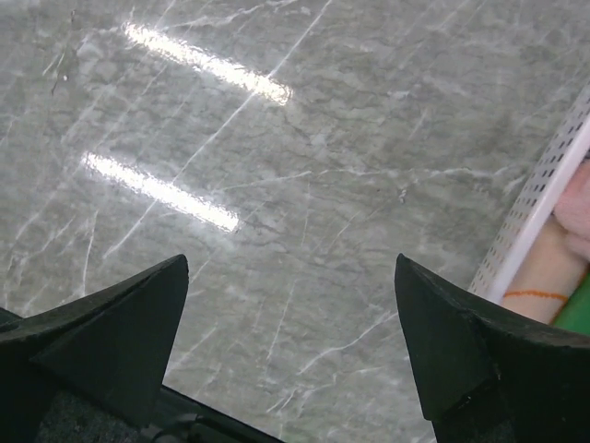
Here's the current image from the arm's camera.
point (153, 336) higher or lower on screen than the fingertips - Lower.
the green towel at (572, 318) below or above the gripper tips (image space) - Below.
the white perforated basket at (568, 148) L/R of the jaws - Right.
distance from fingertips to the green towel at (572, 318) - 23.4 centimeters.
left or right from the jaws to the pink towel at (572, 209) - Right.
